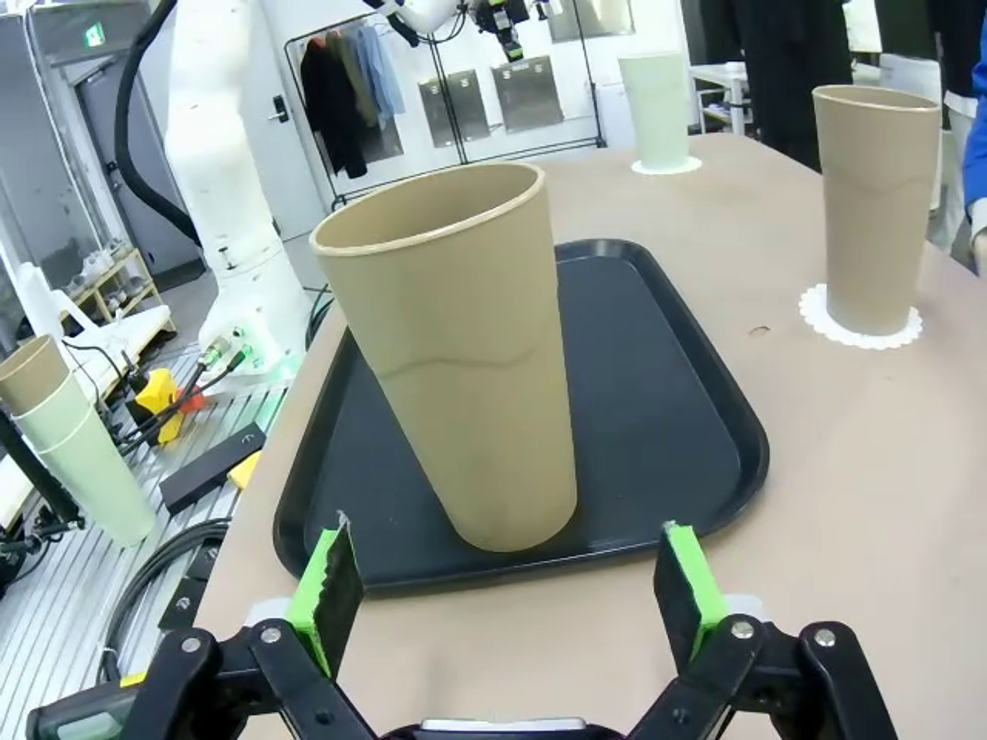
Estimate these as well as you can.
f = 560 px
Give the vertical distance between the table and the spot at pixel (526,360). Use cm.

The spot at pixel (526,360) is 10.4 cm above the table.

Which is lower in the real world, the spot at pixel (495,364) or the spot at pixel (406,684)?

The one that's lower is the spot at pixel (406,684).

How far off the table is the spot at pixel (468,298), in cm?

Measured up from the table, the spot at pixel (468,298) is at 13.6 cm.

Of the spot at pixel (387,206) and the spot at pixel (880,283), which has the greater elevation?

Of the spot at pixel (387,206) and the spot at pixel (880,283), the spot at pixel (387,206) is higher.

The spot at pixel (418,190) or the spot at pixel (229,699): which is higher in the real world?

The one that's higher is the spot at pixel (418,190).

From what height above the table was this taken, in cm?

The lens's height over the table is 21.1 cm.

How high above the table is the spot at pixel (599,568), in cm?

Measured up from the table, the spot at pixel (599,568) is at 0.0 cm.

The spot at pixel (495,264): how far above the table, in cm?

The spot at pixel (495,264) is 14.4 cm above the table.

